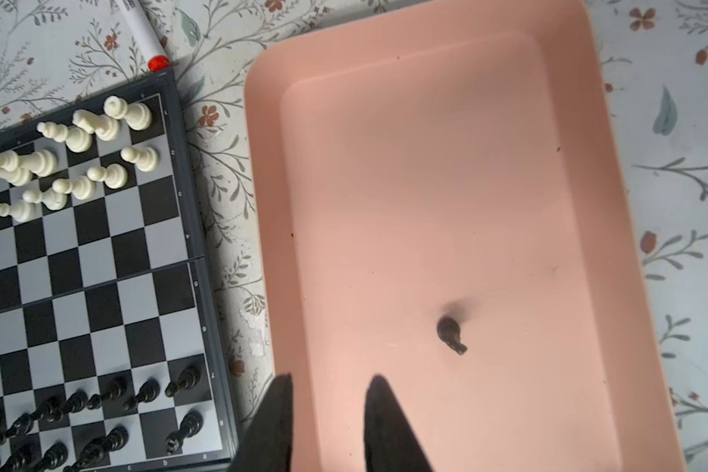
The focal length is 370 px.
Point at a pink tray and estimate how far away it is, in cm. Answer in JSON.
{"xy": [442, 197], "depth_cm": 22.7}
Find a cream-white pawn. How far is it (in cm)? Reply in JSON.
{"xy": [137, 156], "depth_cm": 23.7}
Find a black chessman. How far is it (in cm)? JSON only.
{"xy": [192, 422], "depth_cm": 22.8}
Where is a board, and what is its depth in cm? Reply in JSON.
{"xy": [67, 300], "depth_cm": 26.0}
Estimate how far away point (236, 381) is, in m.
0.250
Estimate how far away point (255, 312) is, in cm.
25.0
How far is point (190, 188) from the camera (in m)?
0.244
